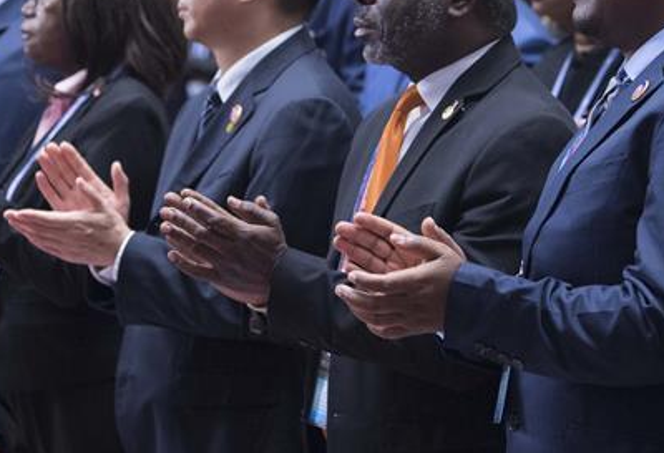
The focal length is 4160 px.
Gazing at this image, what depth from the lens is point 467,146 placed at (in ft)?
21.0

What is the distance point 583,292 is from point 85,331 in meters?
2.88

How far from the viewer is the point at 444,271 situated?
18.1 ft

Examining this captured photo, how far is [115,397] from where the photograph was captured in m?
7.84

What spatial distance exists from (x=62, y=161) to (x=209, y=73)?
4.40m

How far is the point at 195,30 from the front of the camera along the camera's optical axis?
7683 mm

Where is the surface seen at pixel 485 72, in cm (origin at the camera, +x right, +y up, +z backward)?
(25, 25, -664)

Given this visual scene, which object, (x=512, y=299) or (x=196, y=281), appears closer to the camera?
(x=512, y=299)

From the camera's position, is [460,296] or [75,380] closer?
[460,296]

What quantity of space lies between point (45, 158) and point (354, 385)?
2.81 feet

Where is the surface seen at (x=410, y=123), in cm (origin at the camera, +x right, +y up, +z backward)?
(13, 17, -674)

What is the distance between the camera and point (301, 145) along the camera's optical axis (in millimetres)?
7239

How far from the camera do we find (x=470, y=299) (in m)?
5.47

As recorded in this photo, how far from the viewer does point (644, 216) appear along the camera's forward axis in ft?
18.1

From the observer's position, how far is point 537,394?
230 inches

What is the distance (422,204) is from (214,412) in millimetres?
1098

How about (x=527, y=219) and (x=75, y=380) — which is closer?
(x=527, y=219)

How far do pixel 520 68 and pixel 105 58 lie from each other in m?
1.80

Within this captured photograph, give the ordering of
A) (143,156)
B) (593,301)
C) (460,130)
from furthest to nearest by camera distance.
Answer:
(143,156) > (460,130) > (593,301)

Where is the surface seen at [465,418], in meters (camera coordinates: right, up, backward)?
(0.21, -0.30, -6.57)

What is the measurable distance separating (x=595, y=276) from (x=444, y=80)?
102 cm

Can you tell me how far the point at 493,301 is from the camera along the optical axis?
5.45m

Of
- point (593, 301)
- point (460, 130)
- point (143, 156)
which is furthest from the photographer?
point (143, 156)
